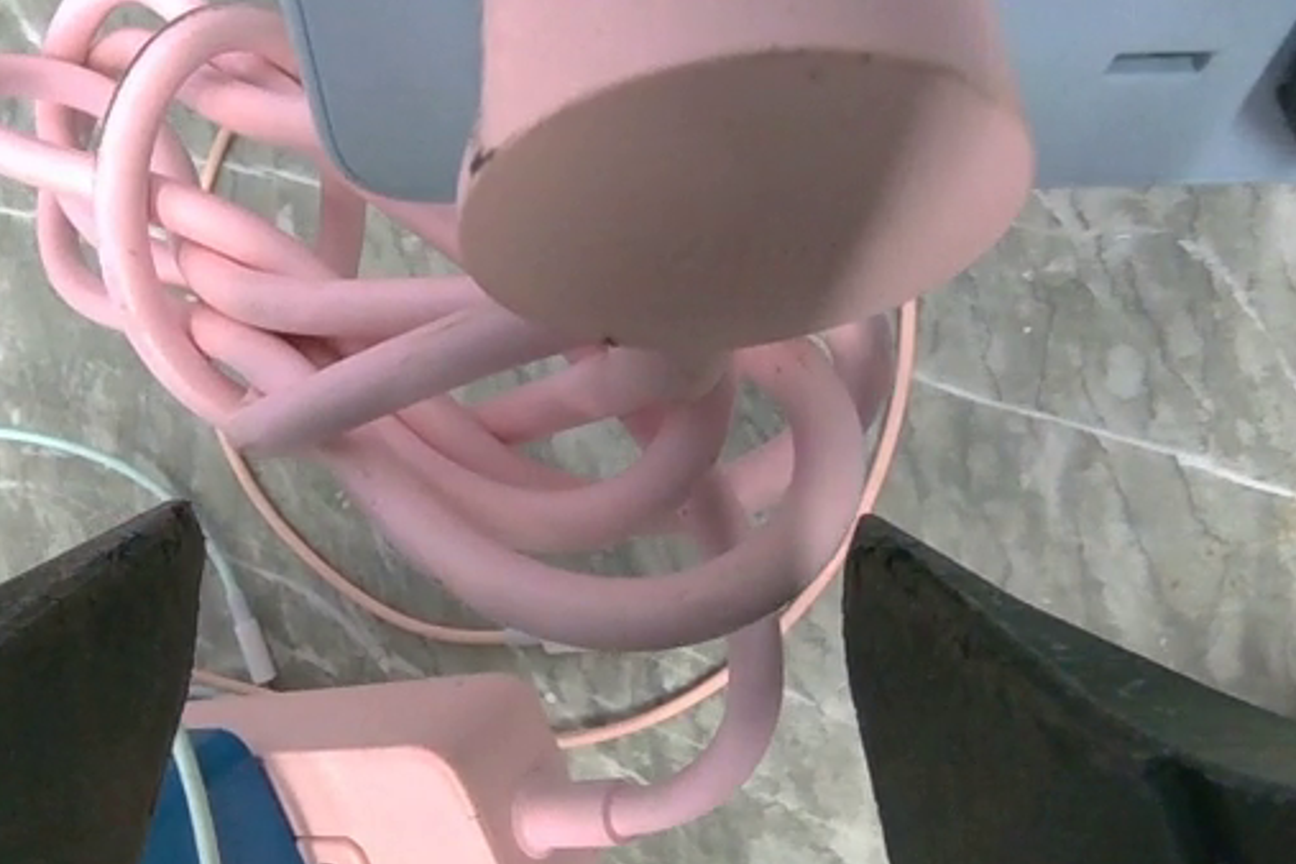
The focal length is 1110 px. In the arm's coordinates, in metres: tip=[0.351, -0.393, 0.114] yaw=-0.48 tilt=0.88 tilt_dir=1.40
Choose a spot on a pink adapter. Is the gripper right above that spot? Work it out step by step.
Pink adapter: pixel (747, 164)
Spot straight below the gripper: (694, 460)
Gap right in the image ≈ 0.045 m
Gap up in the image ≈ 0.036 m
Image right, in the arm's axes = (cos(yaw), sin(yaw)) = (cos(-0.48), sin(-0.48)) = (0.887, -0.462)
Image up, in the arm's axes = (-sin(yaw), cos(yaw)) = (0.462, 0.887)
Move = gap right · image right + gap up · image up = 0.045 · (0.887, -0.462) + 0.036 · (0.462, 0.887) = (0.057, 0.011) m
New position = tip + move = (0.351, -0.393) + (0.057, 0.011) = (0.408, -0.382) m
Length of the move = √(0.057² + 0.011²) = 0.058 m
Lined up (within 0.02 m)? 0.058 ≥ 0.02, so no
